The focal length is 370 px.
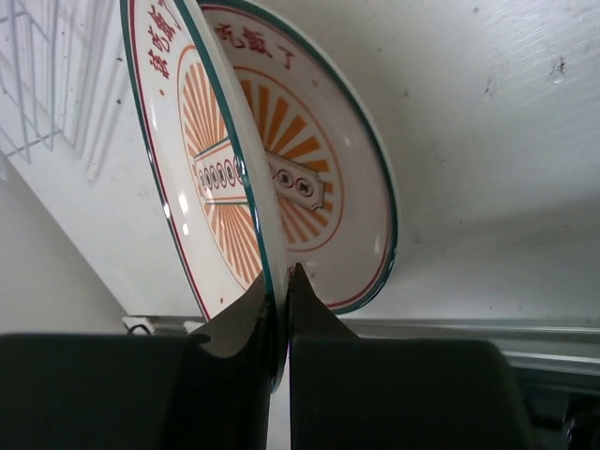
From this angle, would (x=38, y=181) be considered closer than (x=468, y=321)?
No

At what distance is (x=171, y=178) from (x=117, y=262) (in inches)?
16.66

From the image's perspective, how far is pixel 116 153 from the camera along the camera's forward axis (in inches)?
14.67

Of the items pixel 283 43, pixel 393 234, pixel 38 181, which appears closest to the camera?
pixel 283 43

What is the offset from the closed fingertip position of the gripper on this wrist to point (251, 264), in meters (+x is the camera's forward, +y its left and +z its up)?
(0.035, 0.018, -0.001)

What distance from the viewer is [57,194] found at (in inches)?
24.69

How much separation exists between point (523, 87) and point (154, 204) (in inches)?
13.65

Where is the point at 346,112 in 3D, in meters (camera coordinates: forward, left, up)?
(0.153, -0.019, 0.049)

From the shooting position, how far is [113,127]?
345 mm

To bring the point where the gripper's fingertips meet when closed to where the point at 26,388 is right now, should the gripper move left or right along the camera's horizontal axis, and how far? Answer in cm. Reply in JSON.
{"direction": "left", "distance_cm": 1.7}

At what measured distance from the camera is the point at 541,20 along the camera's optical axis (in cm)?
11.3

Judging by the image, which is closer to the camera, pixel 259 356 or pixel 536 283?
pixel 259 356

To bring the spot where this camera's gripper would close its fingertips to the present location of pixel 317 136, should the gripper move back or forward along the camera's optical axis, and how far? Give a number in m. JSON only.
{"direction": "forward", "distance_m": 0.028}

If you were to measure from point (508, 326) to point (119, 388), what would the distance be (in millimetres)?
200

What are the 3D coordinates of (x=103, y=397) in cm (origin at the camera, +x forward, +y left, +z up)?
(3.1, 1.7, -1.4)

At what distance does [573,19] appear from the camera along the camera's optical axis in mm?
109

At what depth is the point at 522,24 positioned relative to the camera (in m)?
0.116

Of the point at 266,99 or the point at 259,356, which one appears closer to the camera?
the point at 259,356

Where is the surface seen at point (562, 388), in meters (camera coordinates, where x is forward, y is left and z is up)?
(0.179, -0.129, -0.078)

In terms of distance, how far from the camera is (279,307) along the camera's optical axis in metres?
0.115

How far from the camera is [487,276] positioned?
0.579 ft

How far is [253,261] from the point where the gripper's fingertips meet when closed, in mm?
38

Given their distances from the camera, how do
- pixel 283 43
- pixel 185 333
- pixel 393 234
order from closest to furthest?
pixel 283 43 → pixel 393 234 → pixel 185 333

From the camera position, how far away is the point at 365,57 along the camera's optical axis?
155 mm

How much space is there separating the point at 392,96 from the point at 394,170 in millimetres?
35

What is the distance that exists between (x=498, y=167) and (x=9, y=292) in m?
0.940

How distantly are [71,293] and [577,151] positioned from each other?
3.143ft
